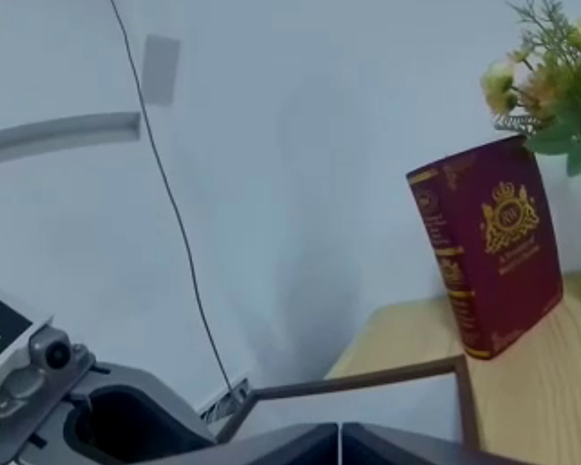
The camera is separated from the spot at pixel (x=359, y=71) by 452 mm.
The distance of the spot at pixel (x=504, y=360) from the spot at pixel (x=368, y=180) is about 361 mm.
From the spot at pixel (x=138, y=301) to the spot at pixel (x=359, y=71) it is 693 mm.
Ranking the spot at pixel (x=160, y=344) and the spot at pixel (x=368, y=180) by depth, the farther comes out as the spot at pixel (x=160, y=344).
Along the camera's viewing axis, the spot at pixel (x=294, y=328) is 671 mm out.
